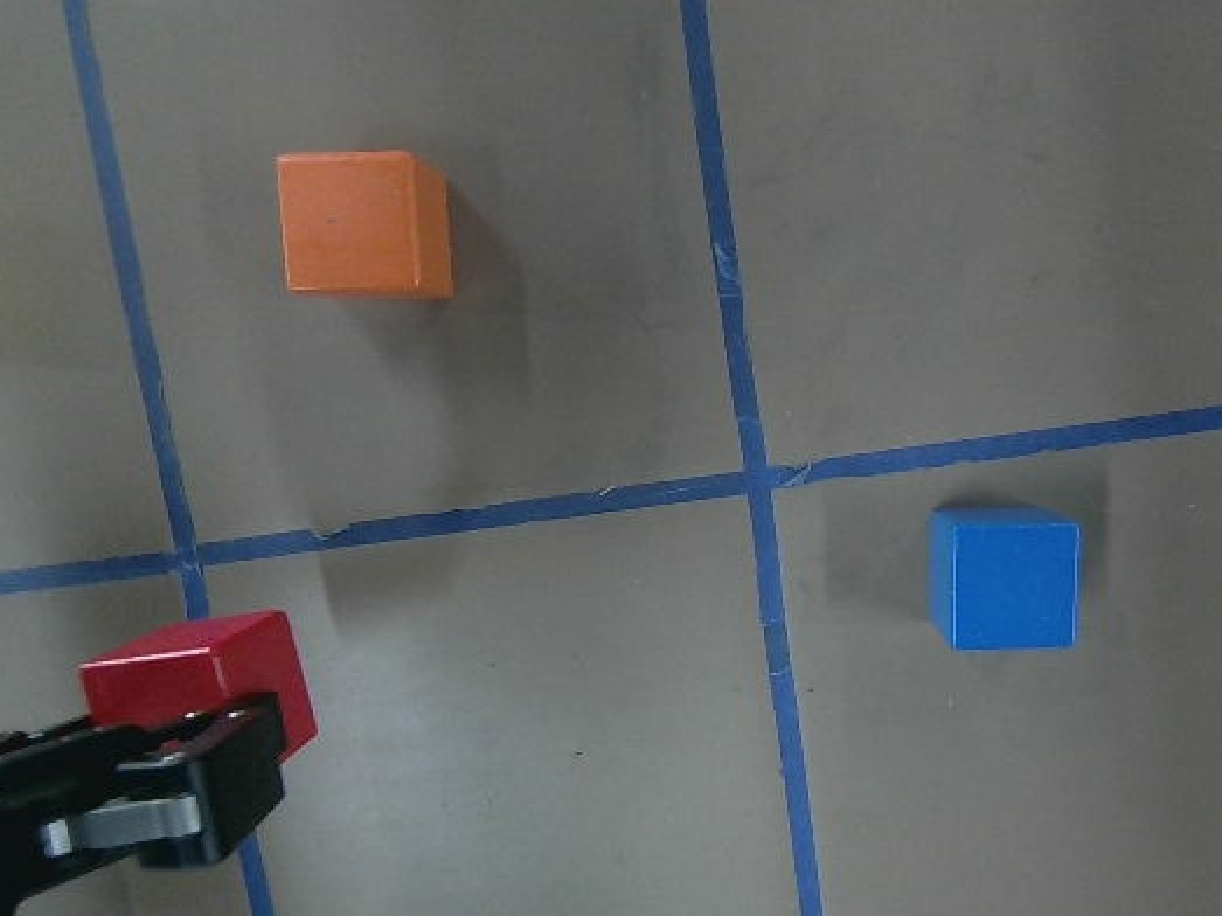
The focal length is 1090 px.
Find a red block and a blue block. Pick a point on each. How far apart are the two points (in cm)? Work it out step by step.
Red block: pixel (206, 664), depth ≈ 35.8 cm
Blue block: pixel (1005, 566), depth ≈ 41.5 cm
Offset across the image ≈ 27.9 cm
Depth offset = 41.5 - 35.8 = 5.7 cm
Distance = √(offset across the image² + depth offset²) = √(27.9² + 5.7²) = 28.5 cm
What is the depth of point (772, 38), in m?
0.430
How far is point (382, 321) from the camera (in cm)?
44.8
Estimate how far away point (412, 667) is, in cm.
47.2
